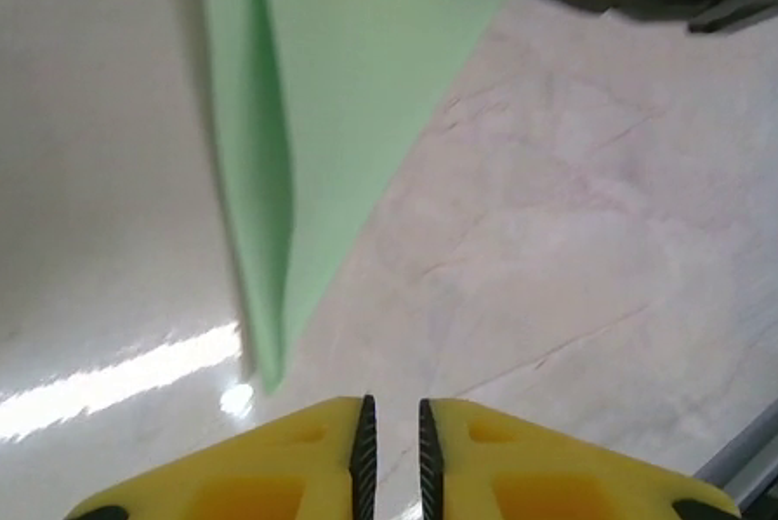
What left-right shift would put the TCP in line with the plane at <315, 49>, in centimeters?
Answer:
1.6 left
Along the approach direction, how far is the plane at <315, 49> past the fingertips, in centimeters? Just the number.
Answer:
6.8
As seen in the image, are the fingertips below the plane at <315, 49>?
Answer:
yes
